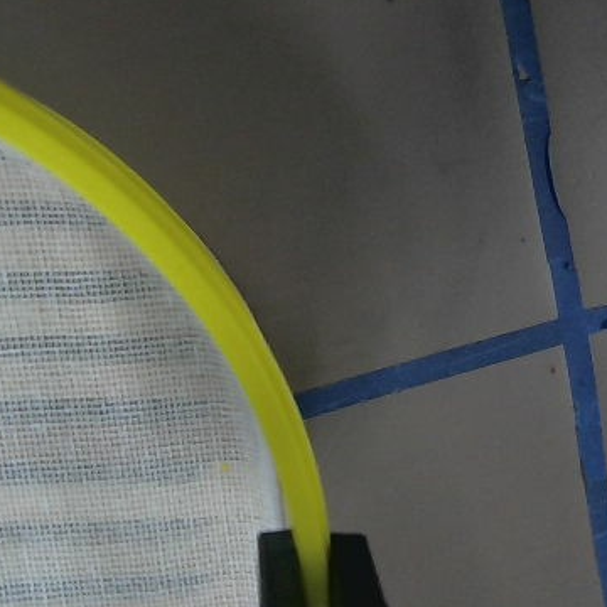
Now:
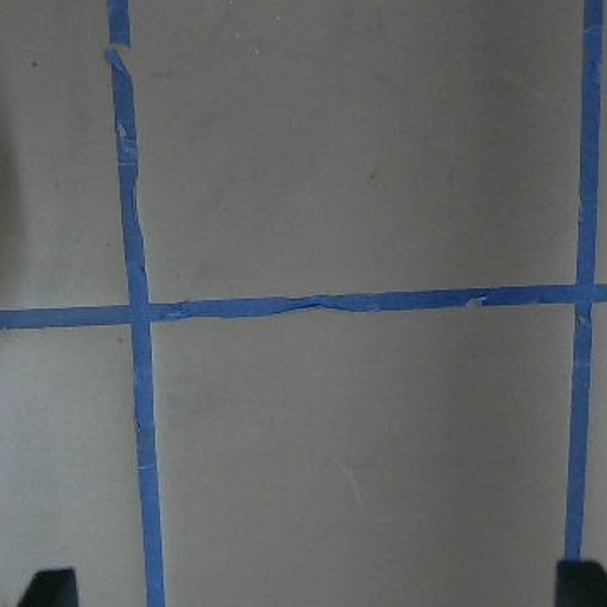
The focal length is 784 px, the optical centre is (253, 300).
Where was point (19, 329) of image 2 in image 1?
[415, 387]
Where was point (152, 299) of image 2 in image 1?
[588, 303]
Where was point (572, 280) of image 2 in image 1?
out of view
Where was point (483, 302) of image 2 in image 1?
out of view
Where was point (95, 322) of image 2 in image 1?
[516, 354]
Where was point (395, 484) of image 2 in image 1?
out of view
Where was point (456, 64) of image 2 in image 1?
out of view
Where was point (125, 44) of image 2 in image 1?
out of view
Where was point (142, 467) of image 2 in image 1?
[598, 537]
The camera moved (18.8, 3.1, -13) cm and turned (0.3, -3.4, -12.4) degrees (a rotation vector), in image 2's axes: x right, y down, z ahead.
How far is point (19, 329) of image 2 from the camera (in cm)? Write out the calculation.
Match in image 1: (415, 387)
Lens distortion: small
Without the rotation = (415, 387) rotated by (-0.3, 3.4, 12.4) degrees = (441, 431)
Parallax in x = 441 - 19 = 422 px
Pixels from centre = 441 - 253 = 188 px
Depth = (focal length * move right - pixels from centre * move ahead) / parallax = (784 * 18.8 - 188 * (-13)) / 422 = (14739.2 - (-2444)) / 422 = 17183.2 / 422 = 40.7 cm
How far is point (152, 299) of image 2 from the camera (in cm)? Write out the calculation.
Match in image 1: (588, 303)
Lens distortion: small
Without the rotation = (588, 303) rotated by (-0.3, 3.4, 12.4) degrees = (635, 386)
Parallax in x = 635 - 152 = 483 px
Pixels from centre = 635 - 253 = 382 px
Depth = (focal length * move right - pixels from centre * move ahead) / parallax = (784 * 18.8 - 382 * (-13)) / 483 = (14739.2 - (-4966)) / 483 = 19705.2 / 483 = 40.8 cm
